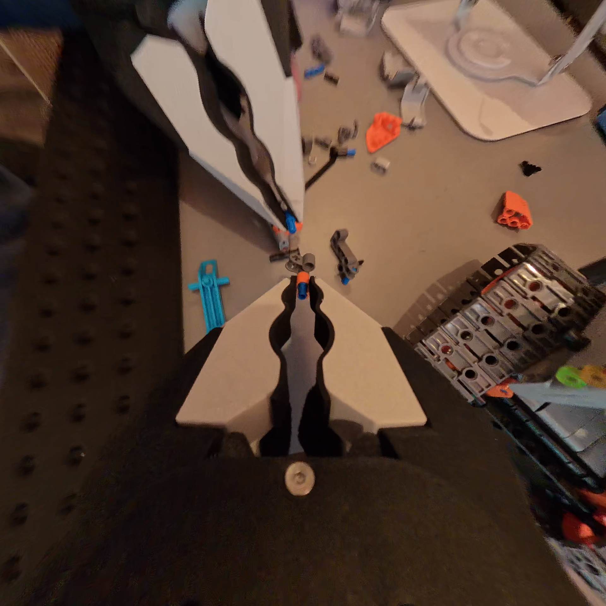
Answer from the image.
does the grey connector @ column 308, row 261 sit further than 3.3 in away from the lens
Yep

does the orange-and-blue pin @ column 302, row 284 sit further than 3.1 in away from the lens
Yep

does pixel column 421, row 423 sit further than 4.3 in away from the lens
Nope

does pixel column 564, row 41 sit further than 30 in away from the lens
Nope

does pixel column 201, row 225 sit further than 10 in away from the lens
Nope

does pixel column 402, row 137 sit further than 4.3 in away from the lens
Yep

